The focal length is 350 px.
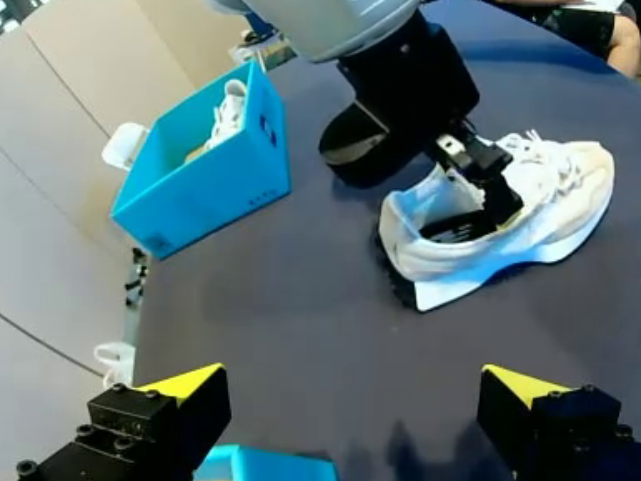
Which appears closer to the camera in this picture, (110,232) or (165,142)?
(165,142)

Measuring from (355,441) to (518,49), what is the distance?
0.747 m

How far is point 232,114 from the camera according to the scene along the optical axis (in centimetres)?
63.5

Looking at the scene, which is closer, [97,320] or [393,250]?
[393,250]

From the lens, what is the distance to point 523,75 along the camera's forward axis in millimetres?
505

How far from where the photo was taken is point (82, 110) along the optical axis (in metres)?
2.017

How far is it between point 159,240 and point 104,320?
1.462 m

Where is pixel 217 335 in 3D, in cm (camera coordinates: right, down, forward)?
(-14.5, 13.1, 46.4)

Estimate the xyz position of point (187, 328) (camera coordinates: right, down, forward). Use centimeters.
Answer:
(-20.5, 13.3, 49.9)

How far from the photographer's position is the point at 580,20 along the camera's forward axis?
34.24 inches

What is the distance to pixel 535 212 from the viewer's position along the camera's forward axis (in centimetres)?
27.8

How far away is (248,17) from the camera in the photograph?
1467 millimetres

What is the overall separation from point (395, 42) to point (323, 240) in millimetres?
328

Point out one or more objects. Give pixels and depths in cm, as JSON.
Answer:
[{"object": "shoe", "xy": [548, 212], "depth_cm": 28.3}]

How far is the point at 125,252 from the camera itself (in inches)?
83.59

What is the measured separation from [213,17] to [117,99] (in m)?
0.928

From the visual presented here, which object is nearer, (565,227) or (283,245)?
(565,227)

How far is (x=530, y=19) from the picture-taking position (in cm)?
101.6
